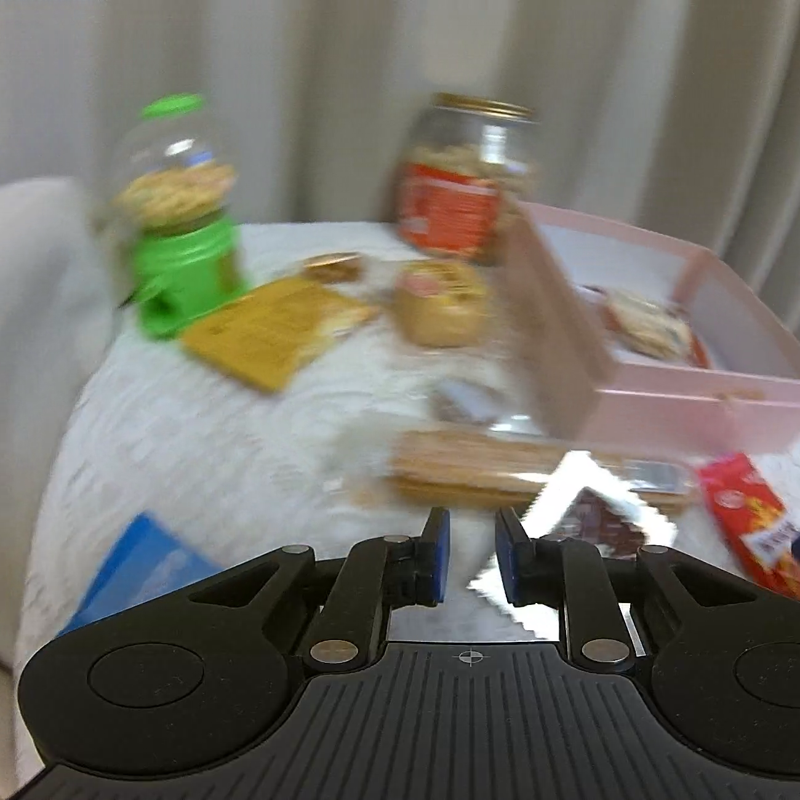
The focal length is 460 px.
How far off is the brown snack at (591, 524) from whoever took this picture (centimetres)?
Looks like 18.3 centimetres.

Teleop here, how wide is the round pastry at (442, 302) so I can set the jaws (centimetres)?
It's about 6.4 centimetres across.

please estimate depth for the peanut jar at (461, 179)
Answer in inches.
Roughly 13.2 inches.

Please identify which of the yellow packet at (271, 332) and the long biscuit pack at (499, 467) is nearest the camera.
The long biscuit pack is nearer the lens.

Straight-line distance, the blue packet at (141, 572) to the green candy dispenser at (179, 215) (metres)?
Straight line: 0.191 metres.

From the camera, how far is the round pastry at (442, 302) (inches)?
About 10.7 inches from the camera.

